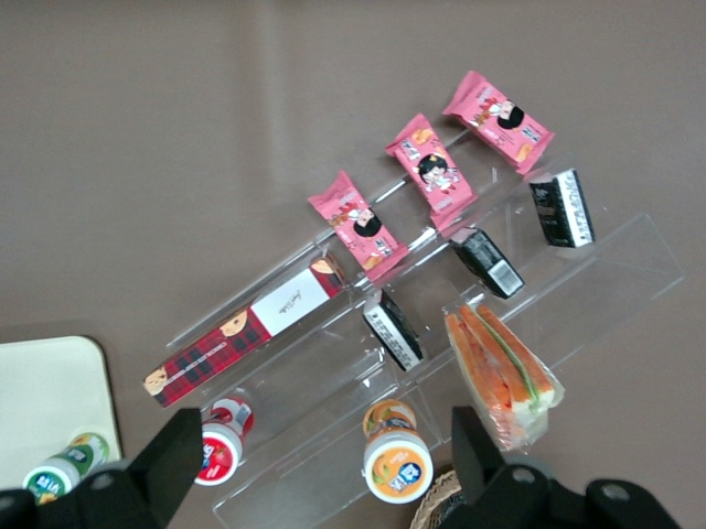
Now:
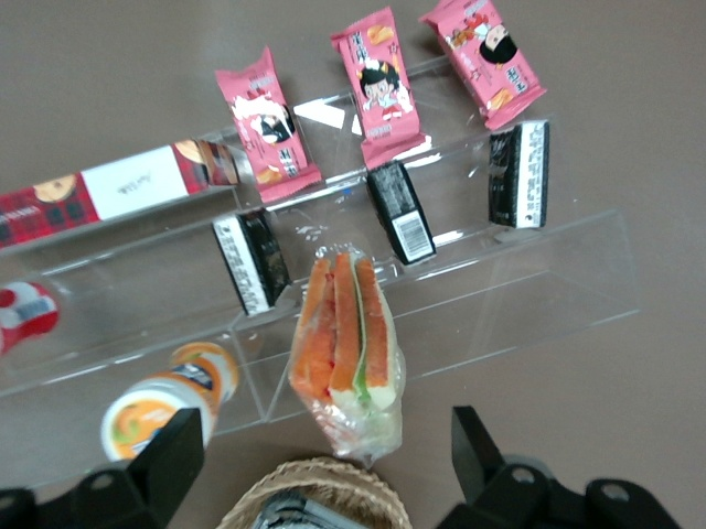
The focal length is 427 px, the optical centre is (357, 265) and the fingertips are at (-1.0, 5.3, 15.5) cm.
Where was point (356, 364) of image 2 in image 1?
[524, 381]
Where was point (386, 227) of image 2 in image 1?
[483, 277]
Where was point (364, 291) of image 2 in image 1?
[496, 328]
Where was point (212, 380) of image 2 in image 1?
[410, 424]
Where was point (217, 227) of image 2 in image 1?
[368, 316]
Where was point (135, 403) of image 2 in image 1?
[382, 454]
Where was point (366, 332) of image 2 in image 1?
[517, 357]
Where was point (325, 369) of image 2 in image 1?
[504, 391]
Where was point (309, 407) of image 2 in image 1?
[493, 420]
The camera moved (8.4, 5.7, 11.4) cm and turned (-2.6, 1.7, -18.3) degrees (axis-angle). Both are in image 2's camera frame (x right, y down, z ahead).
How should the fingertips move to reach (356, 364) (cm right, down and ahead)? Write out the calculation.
Match in image 1: (524, 381)
Lens distortion: small
Corrected for the turn = (524, 381) rotated by (2.6, -1.7, 18.3) degrees = (467, 403)
Parallax in x = 467 − 356 = 111 px
Pixels from centre = 467 − 357 = 110 px
Depth = (focal length × move right − pixels from centre × move ahead) ÷ parallax = (427 × 8.4 − 110 × 11.4) ÷ 111 = (3586.8 − 1254) ÷ 111 = 2332.8 ÷ 111 = 21.0 cm
Right of the camera = (x − centre x) × depth ÷ focal length = (356 − 357) × 21.0 ÷ 427 = 0.0 cm
Down from the camera = (y − centre y) × depth ÷ focal length = (364 − 265) × 21.0 ÷ 427 = 4.9 cm
Offset = (right, down, depth) − fingertips = (0.0, 4.9, 21.0) − (-1.0, 5.3, 15.5) = (1.0, -0.4, 5.5) cm
Would closing now pinch that exact spot? no
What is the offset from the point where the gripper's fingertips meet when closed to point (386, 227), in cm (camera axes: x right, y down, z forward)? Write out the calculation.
Match in image 1: (483, 277)
Lens distortion: small
Corrected for the turn = (483, 277) rotated by (2.6, -1.7, 18.3) degrees = (462, 294)
Parallax in x = 462 − 386 = 76 px
Pixels from centre = 462 − 357 = 105 px
Depth = (focal length × move right − pixels from centre × move ahead) ÷ parallax = (427 × 8.4 − 105 × 11.4) ÷ 76 = (3586.8 − 1197) ÷ 76 = 2389.8 ÷ 76 = 31.4 cm
Right of the camera = (x − centre x) × depth ÷ focal length = (386 − 357) × 31.4 ÷ 427 = 2.1 cm
Down from the camera = (y − centre y) × depth ÷ focal length = (227 − 265) × 31.4 ÷ 427 = -2.8 cm
Offset = (right, down, depth) − fingertips = (2.1, -2.8, 31.4) − (-1.0, 5.3, 15.5) = (3.1, -8.1, 15.9) cm
Would closing now pinch that exact spot? no
